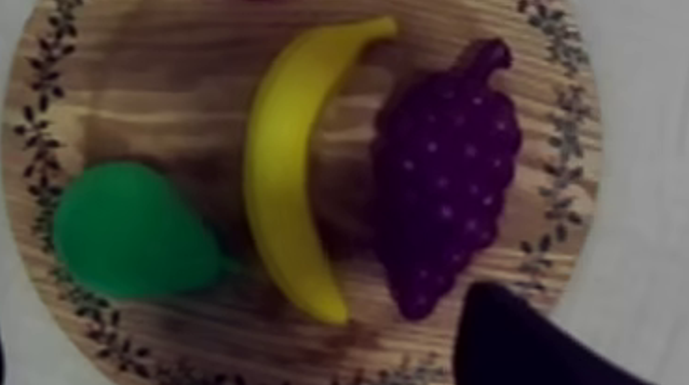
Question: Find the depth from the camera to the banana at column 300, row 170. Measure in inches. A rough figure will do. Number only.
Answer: 13

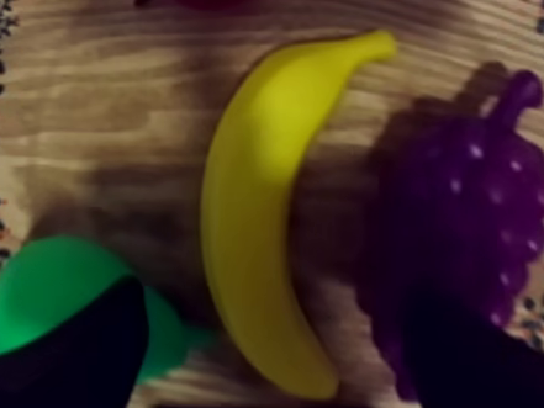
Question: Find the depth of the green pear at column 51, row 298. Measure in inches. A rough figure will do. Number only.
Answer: 6

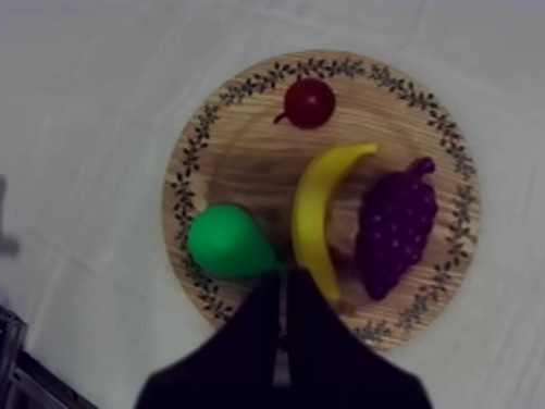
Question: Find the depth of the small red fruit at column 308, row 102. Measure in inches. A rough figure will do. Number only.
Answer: 15

